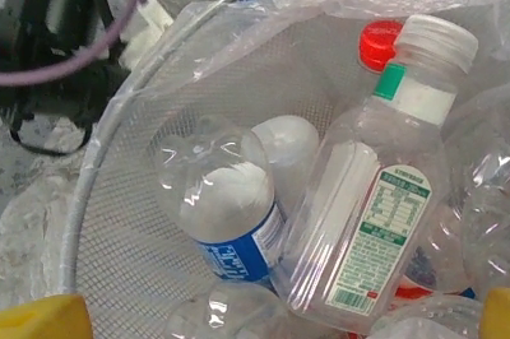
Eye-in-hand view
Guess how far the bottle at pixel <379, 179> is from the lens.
24 centimetres
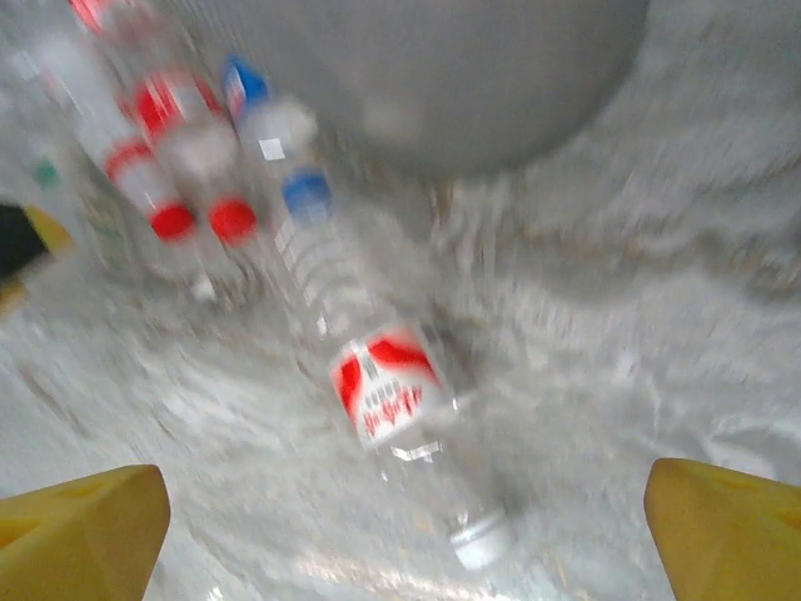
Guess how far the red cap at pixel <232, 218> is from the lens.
33 centimetres
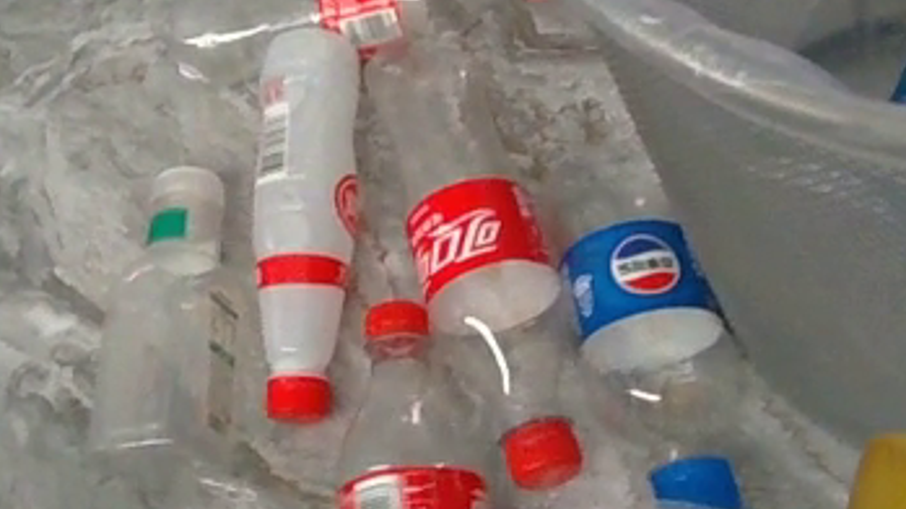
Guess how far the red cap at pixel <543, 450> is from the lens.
40 centimetres
